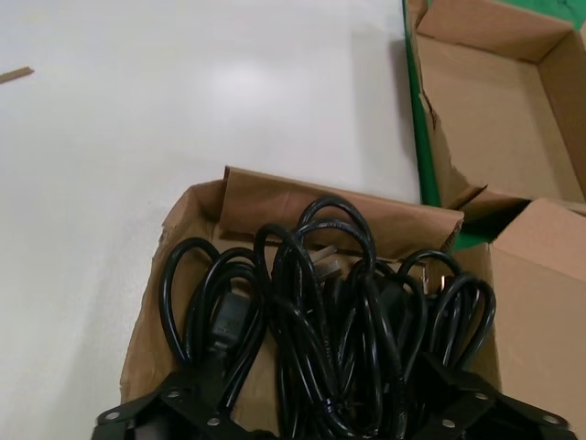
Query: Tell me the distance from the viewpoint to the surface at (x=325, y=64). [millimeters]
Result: 373
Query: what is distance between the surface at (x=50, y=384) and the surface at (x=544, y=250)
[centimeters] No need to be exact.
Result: 37
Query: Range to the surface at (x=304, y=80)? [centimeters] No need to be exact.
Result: 36
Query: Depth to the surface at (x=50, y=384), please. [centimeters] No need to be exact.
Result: 21
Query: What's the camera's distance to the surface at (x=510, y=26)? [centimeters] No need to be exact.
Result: 40
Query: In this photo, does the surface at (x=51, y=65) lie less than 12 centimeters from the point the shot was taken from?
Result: No
